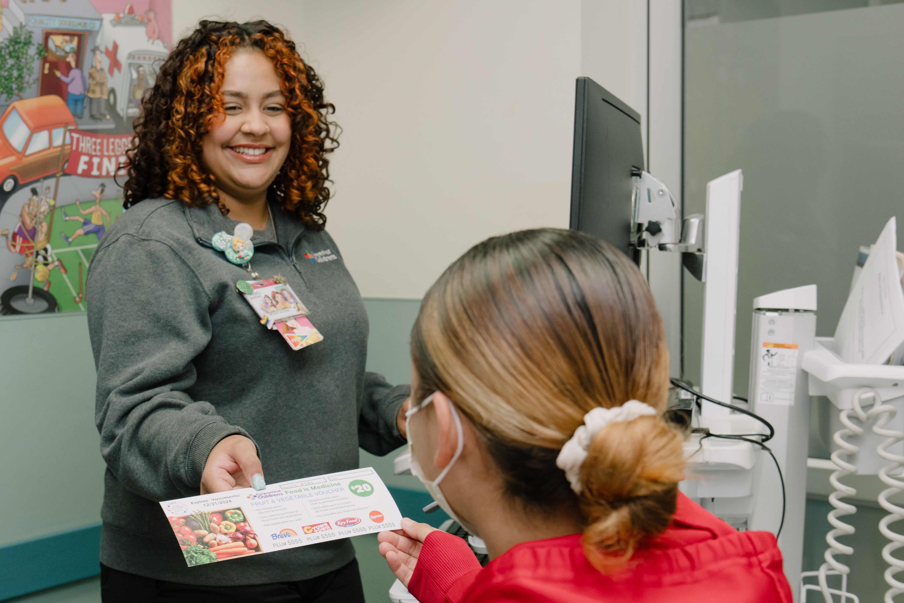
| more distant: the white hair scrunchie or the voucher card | The voucher card |
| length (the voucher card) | 218 millimetres |
